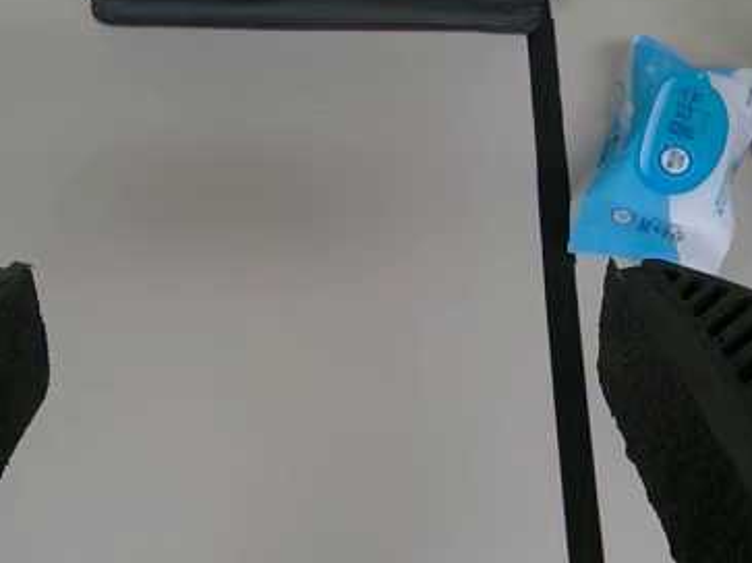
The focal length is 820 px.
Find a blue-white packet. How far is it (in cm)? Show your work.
Position in the image: (684, 125)
Endpoints: (605, 143), (731, 178)
Size in pixels = √((731 - 605)² + (178 - 143)²) = 131 px
Real size ≈ 7.3 cm
Depth = focal length · real size / size in pixels = 820 · 7.3 / 131 = 45.7 cm
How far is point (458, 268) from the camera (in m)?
0.47
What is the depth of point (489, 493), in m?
0.42
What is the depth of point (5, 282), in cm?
10.5
